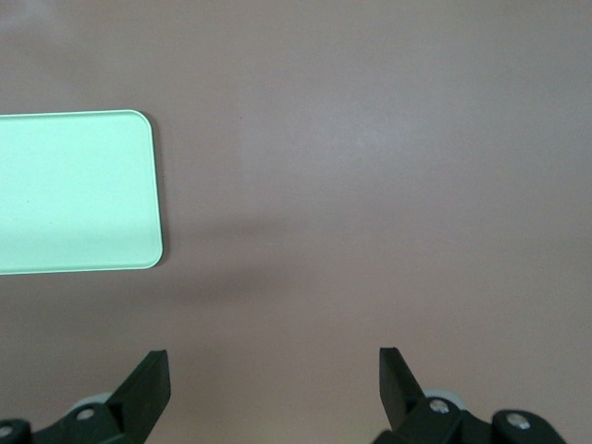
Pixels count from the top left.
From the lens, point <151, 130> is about 58.6 centimeters away.
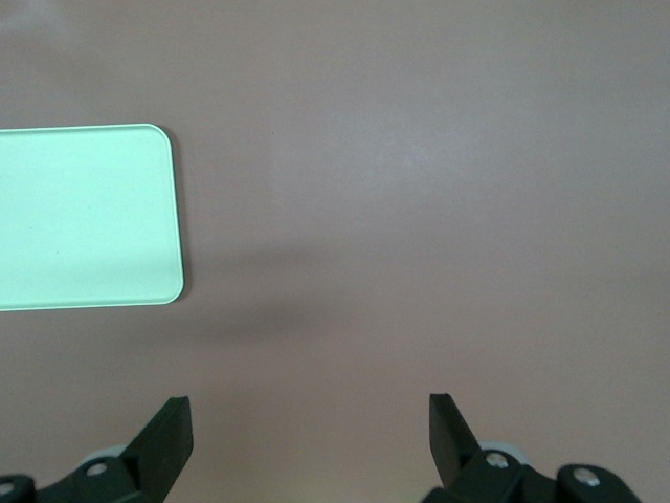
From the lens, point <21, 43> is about 56.7 centimeters away.
